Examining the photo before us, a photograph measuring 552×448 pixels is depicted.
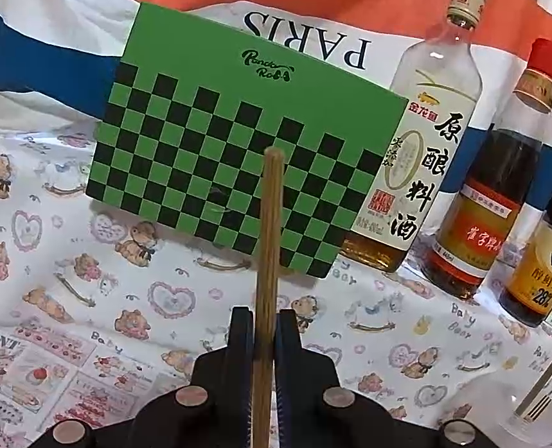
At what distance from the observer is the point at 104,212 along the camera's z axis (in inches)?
10.31

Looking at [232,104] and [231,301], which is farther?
[231,301]

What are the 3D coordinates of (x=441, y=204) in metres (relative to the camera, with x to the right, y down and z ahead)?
(0.154, -0.018, 0.343)

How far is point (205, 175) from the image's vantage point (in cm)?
23.6

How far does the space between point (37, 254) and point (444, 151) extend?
329mm

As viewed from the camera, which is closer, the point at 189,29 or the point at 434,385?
the point at 189,29

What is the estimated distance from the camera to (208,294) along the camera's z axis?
28.7 centimetres

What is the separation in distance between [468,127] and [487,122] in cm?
2.1

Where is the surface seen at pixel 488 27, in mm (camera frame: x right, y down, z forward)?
(190, -172, 281)

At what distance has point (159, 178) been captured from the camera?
236 mm

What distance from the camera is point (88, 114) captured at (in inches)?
11.92

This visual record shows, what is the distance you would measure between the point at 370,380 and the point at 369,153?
0.687 feet

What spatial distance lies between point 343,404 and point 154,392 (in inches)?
10.32

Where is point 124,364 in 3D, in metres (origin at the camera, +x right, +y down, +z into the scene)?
(-0.127, 0.120, 0.302)

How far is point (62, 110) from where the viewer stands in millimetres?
294

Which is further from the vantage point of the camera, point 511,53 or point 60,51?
point 511,53

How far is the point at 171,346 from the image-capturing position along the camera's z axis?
1.000 ft

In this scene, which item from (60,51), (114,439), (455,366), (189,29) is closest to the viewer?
(114,439)

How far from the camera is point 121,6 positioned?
25.5 cm

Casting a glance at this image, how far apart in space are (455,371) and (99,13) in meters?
0.444

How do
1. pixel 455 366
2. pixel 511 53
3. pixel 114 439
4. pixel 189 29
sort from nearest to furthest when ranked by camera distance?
pixel 114 439 < pixel 189 29 < pixel 511 53 < pixel 455 366

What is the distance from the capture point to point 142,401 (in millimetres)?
274

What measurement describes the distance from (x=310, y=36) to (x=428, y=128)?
0.483 ft
